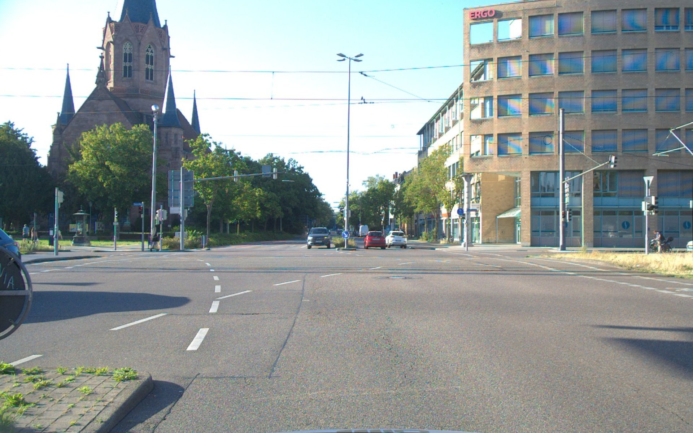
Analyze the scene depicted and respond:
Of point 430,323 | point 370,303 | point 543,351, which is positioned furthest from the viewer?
point 370,303

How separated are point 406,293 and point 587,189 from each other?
4636cm

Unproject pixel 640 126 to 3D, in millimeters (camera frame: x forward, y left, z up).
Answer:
(53098, -26226, 7552)

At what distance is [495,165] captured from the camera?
56.1m

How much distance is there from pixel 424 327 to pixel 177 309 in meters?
4.63

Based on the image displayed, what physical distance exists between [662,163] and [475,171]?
16565 mm

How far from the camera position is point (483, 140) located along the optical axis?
57.0 meters

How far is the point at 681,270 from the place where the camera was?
1968cm

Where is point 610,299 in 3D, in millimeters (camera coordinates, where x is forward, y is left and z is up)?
(11509, -5108, -1633)

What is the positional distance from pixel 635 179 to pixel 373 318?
51.6 m

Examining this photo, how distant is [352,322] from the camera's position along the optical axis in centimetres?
886

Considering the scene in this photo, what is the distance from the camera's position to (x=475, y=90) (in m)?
56.9

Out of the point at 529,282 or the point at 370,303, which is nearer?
the point at 370,303

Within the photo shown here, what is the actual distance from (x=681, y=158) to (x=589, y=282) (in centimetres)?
4498

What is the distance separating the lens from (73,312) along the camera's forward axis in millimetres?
9986

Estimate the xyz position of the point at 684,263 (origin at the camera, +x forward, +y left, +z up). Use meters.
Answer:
(20.73, -11.82, -1.72)

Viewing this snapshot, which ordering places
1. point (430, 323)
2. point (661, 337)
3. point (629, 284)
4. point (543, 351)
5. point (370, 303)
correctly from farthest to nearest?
1. point (629, 284)
2. point (370, 303)
3. point (430, 323)
4. point (661, 337)
5. point (543, 351)

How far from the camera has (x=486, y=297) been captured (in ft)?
38.5

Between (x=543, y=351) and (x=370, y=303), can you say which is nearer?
(x=543, y=351)

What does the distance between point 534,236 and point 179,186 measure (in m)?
32.6

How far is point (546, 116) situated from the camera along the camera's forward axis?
2153 inches

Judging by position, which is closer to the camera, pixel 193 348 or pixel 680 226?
pixel 193 348

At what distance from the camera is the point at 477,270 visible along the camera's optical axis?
64.7ft
